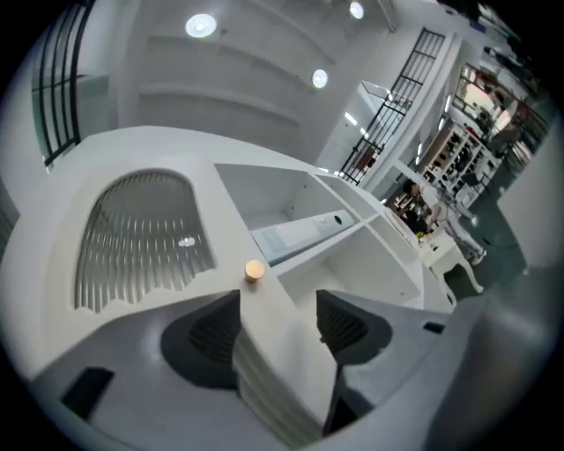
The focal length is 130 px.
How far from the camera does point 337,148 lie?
5063 millimetres

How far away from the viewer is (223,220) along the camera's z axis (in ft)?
0.60

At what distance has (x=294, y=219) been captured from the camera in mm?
654

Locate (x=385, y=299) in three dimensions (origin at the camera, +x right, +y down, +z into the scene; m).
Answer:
(0.382, 0.273, 0.375)

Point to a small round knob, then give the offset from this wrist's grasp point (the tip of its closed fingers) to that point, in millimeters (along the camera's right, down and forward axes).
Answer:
(255, 269), offset (-34, -9, 19)

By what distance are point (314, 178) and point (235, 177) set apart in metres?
0.32

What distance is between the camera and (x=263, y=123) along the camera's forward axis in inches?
153.07

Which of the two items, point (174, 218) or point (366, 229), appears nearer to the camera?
point (174, 218)

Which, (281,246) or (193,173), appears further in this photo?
(193,173)

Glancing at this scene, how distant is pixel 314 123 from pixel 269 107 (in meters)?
1.85

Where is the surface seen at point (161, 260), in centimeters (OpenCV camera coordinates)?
(-13.1, 3.8, 11.5)

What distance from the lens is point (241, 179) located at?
1.301ft

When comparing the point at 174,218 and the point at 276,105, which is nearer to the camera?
the point at 174,218

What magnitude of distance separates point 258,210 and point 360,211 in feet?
1.77

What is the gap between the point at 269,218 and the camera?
0.60m

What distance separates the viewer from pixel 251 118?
3.58 m

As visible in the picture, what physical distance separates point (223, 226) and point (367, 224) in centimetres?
45.3

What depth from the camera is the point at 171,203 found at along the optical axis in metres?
0.17
